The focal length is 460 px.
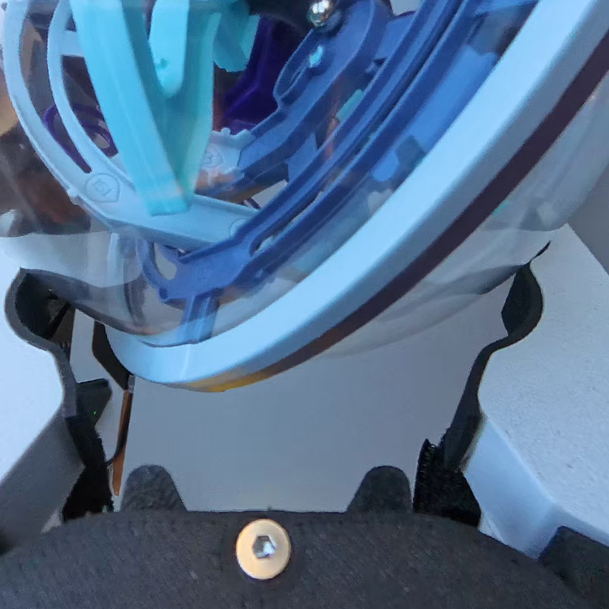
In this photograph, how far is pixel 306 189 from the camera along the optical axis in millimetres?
62

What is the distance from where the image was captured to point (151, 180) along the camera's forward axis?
6.6 cm

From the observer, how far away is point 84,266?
80 mm

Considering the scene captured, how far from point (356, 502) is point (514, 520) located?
2.3cm

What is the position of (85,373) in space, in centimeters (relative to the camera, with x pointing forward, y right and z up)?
(57.8, -27.2, -7.9)

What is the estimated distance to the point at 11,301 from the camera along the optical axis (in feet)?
0.289

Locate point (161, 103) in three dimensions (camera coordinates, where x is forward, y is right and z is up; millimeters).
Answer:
(60, -20, 29)

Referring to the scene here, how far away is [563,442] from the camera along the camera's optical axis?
0.231ft

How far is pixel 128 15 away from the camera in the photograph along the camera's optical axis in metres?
0.055

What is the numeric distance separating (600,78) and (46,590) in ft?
0.273

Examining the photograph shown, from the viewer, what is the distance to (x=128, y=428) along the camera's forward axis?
0.520 metres

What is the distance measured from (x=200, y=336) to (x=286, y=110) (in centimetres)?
4.0

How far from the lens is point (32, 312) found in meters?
0.095

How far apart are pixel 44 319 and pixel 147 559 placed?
6.8cm

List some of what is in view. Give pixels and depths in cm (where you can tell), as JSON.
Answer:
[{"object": "clear plastic maze ball", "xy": [264, 11]}, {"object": "small steel ball", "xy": [322, 9], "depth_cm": 6.0}]
